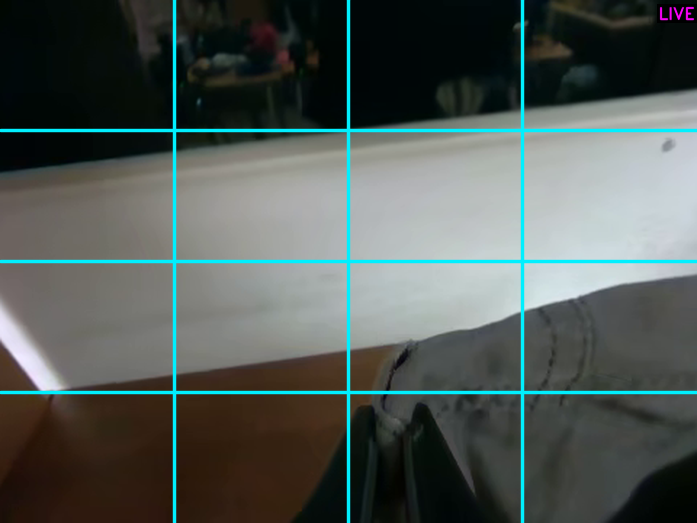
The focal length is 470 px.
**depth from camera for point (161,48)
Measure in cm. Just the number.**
61.7

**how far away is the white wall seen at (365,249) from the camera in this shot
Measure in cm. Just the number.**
74.6

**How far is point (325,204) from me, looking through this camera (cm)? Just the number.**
69.7

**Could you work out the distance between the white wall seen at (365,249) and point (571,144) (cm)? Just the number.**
34.4

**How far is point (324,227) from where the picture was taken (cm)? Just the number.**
72.0

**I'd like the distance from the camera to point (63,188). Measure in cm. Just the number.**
66.7

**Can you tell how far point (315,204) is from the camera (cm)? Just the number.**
69.7

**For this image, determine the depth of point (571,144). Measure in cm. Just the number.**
65.7

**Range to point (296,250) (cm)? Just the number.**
74.0

